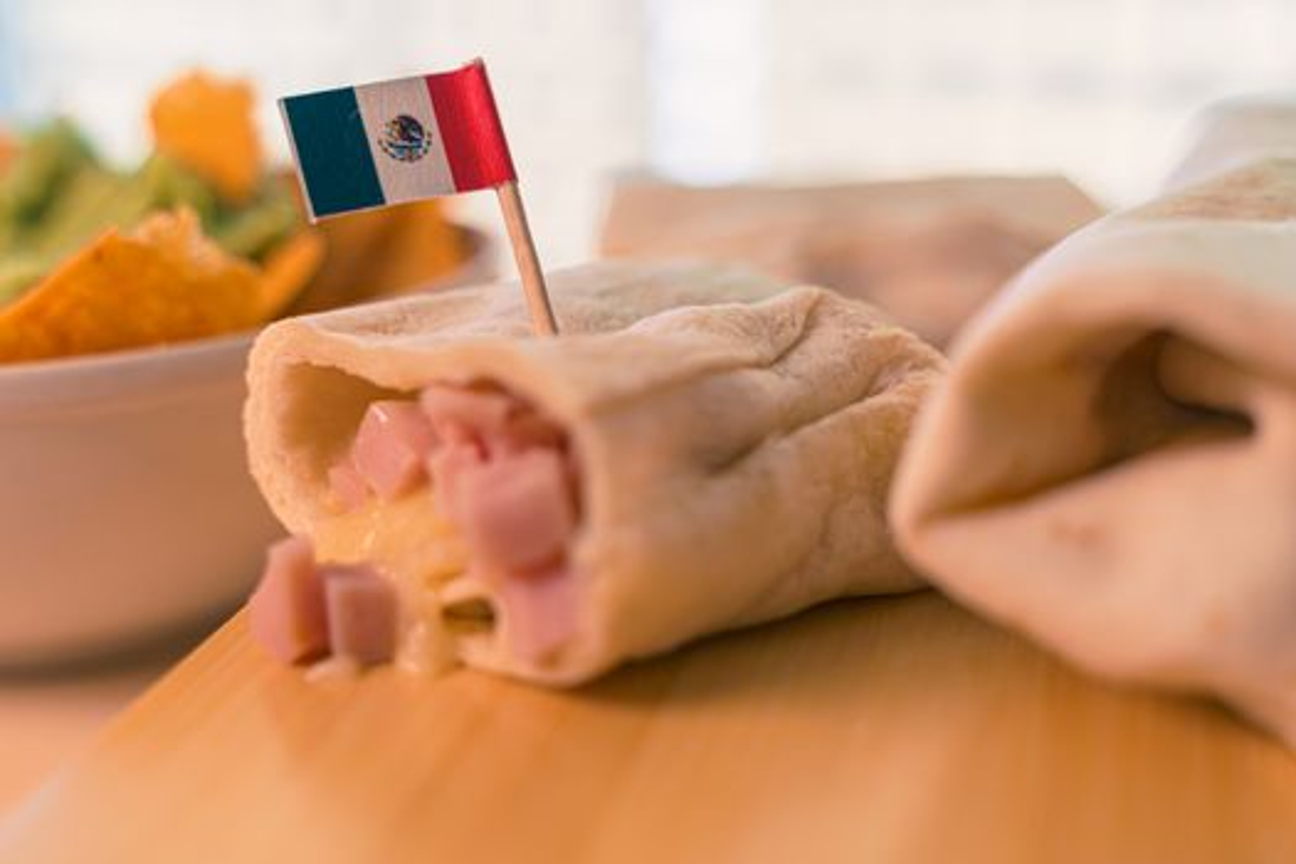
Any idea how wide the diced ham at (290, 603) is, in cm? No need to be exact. The diced ham at (290, 603): about 1cm.
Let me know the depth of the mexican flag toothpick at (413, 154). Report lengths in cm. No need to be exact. I'd estimate 39cm.
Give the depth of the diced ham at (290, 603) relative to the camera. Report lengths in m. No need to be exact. The depth is 0.36m.
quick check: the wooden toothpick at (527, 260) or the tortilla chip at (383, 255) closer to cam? The wooden toothpick is closer to the camera.
